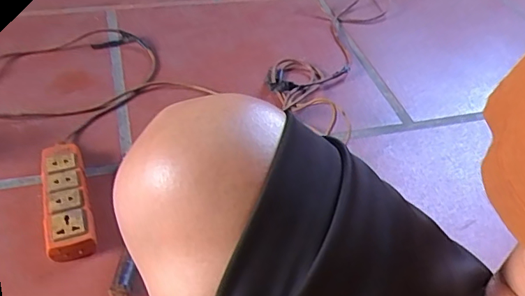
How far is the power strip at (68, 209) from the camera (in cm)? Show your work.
Edges: (58, 144), (72, 260)
Real size ≈ 17.2 cm
Size in the image = sqrt((72 - 58)^2 + (260 - 144)^2) = 117 px
Focal length ≈ 490 px
Depth = focal length * real size / size in the image = 490 * 17.2 / 117 = 72.0 cm
